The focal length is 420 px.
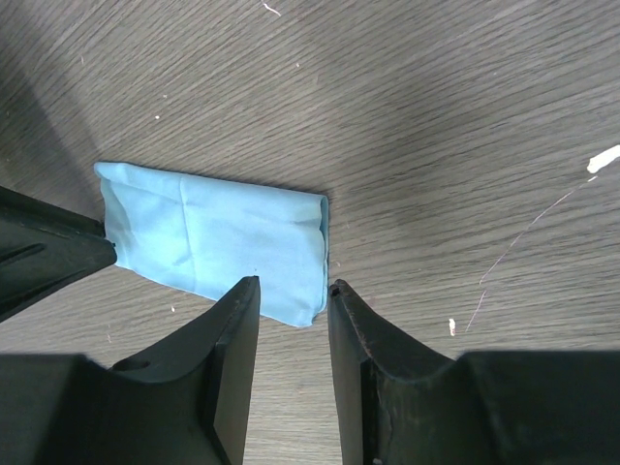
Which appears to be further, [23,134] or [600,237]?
[23,134]

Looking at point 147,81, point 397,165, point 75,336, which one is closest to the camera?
point 397,165

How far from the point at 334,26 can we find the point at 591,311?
0.137 m

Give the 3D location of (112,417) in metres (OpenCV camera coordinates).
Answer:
(-0.019, 0.018, 0.040)

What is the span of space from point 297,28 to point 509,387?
0.153 meters

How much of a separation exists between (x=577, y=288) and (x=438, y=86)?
0.283 ft

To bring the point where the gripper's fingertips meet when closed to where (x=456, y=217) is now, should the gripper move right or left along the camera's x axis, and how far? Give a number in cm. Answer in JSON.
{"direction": "right", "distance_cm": 6.2}

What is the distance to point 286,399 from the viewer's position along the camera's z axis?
0.235 m

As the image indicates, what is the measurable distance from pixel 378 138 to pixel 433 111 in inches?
0.86

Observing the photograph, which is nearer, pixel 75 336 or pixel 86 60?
pixel 86 60

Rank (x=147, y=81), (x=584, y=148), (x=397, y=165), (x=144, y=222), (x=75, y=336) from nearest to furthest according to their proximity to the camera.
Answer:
(x=584, y=148)
(x=397, y=165)
(x=147, y=81)
(x=144, y=222)
(x=75, y=336)

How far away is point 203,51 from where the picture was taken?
0.176 m

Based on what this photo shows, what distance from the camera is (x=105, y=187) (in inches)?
9.04

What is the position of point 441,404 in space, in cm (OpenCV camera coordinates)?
(1.3, 1.7, 4.1)

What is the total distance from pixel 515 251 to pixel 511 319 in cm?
2.9

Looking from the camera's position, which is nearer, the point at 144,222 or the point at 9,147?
the point at 144,222

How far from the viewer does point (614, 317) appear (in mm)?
147

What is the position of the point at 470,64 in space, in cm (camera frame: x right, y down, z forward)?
(5.2, -5.5, 13.8)

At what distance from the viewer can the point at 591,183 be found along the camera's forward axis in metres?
0.136

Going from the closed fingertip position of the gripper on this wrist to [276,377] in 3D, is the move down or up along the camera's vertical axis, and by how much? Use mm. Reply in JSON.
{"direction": "down", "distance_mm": 61}

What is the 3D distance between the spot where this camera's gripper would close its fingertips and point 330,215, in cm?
4.4

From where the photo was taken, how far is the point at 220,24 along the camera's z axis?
16.8 cm

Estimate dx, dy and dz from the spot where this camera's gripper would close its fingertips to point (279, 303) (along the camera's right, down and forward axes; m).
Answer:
(-0.008, 0.016, 0.060)

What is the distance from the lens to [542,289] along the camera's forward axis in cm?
15.4

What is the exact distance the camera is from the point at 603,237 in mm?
140

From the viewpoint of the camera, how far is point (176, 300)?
0.800 feet

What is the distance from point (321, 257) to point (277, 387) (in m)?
0.093
